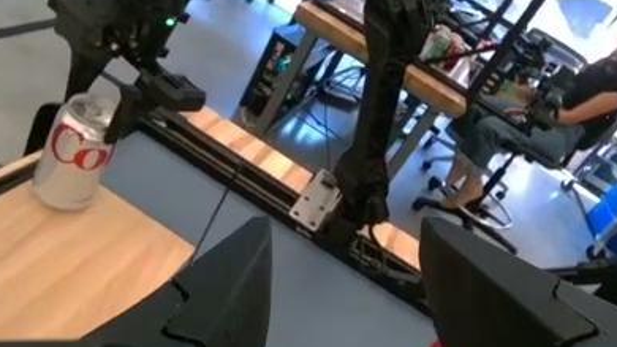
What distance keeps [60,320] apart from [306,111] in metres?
2.989

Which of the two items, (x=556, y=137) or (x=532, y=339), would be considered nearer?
(x=532, y=339)

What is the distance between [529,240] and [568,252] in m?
0.382

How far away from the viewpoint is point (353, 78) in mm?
3666

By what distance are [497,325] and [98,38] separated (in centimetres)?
47.8

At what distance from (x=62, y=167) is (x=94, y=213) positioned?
7.9cm

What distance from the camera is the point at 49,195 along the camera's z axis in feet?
1.821

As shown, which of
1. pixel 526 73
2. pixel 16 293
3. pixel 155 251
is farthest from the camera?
pixel 526 73

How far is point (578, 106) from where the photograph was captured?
2751 mm

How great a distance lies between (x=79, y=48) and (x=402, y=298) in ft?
1.982

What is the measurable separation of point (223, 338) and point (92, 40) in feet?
1.554

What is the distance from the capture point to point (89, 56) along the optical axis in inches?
19.54

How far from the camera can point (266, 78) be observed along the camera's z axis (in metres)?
3.058

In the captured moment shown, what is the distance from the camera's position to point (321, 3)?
221.8 centimetres

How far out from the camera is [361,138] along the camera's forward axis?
0.722 metres

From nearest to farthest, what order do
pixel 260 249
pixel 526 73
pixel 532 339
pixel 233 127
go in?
1. pixel 532 339
2. pixel 260 249
3. pixel 233 127
4. pixel 526 73

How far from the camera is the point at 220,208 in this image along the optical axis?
0.789 m

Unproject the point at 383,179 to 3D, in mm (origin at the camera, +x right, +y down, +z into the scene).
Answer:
(109, 9, 756)

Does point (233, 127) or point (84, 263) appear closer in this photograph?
point (84, 263)

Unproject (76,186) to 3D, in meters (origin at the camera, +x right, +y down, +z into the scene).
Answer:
(-0.248, 0.013, 0.543)

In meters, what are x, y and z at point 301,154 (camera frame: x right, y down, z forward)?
(-0.044, -0.111, 2.946)

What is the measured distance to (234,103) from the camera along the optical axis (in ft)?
10.235

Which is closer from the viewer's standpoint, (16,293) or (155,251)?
(16,293)
